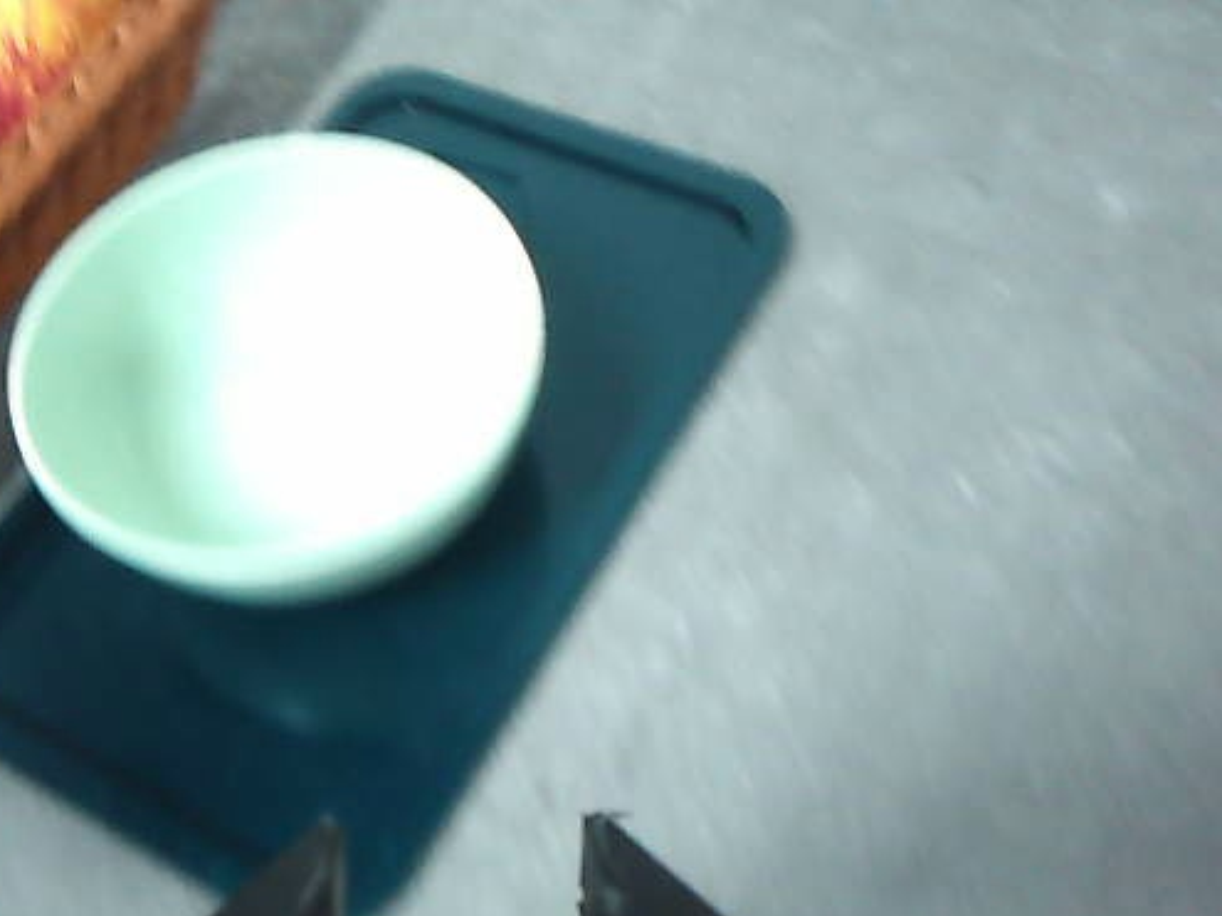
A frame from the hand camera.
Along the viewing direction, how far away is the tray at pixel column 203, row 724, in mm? The camera is 300 millimetres from the tray at pixel column 203, row 724.
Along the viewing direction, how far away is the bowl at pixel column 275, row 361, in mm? The camera is 331 millimetres from the bowl at pixel column 275, row 361.
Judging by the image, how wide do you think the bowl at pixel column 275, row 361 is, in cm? 13.3 centimetres, roughly.
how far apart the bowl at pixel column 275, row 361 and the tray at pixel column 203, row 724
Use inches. Around 4.3 inches.
